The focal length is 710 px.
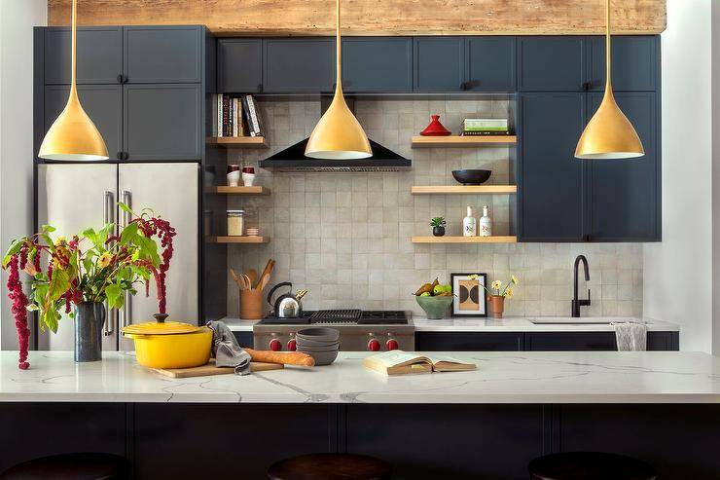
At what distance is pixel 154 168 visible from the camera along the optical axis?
4430mm

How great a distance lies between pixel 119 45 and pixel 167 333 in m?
2.67

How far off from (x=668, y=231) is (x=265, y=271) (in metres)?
2.74

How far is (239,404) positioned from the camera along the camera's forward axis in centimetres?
249

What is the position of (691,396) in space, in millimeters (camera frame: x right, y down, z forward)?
(1019, 482, 2188)

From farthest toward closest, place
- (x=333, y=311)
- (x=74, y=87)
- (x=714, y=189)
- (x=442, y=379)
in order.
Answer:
(x=333, y=311) → (x=714, y=189) → (x=74, y=87) → (x=442, y=379)

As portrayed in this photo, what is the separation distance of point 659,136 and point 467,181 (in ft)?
4.25

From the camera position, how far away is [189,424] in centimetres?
250

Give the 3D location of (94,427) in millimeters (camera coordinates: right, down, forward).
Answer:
(-937, 664, 2514)

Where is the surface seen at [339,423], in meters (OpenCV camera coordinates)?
(-0.07, 0.64, 2.48)

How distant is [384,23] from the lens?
15.5 ft

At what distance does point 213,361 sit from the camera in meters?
2.75

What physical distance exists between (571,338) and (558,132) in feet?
4.45

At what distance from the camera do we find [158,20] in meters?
4.68

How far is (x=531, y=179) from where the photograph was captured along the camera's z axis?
4.74m

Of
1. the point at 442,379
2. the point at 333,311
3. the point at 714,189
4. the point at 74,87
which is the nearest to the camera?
the point at 442,379

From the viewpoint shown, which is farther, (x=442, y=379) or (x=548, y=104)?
(x=548, y=104)

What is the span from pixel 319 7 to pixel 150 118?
52.1 inches

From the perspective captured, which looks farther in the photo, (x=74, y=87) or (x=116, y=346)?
(x=116, y=346)

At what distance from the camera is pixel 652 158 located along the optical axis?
4738mm

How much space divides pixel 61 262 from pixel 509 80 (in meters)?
3.17

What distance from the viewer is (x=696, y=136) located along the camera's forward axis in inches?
169

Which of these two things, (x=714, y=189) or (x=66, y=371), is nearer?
(x=66, y=371)
